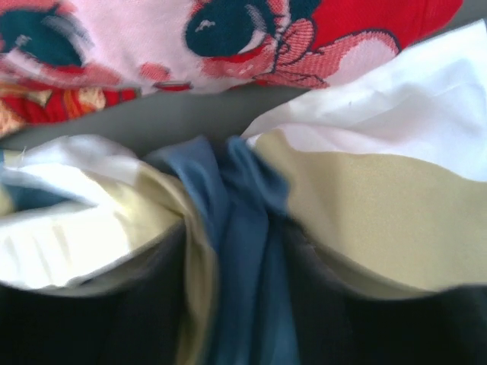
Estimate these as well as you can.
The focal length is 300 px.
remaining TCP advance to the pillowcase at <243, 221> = 0.6 cm
